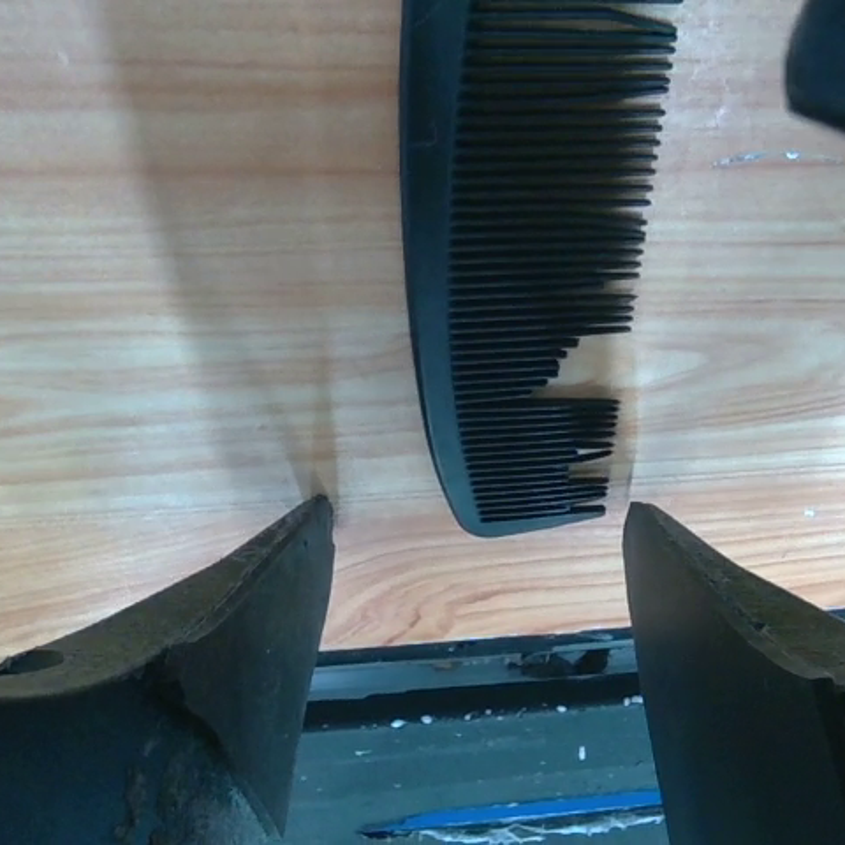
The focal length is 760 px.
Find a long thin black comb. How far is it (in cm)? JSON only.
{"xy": [534, 74], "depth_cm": 9.9}
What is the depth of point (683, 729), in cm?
10.6
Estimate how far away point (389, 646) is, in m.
0.188
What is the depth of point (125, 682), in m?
0.065
